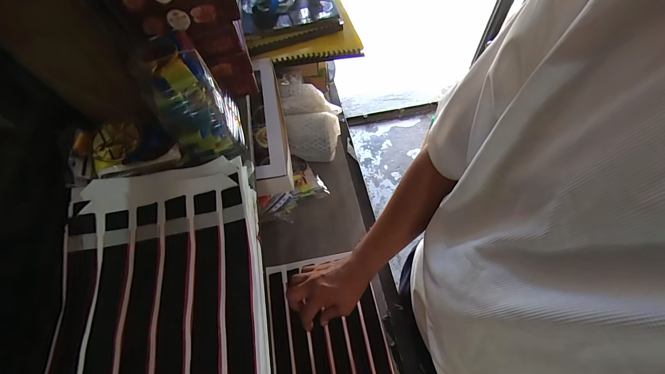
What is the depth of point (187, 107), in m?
0.329
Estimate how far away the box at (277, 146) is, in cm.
60.9
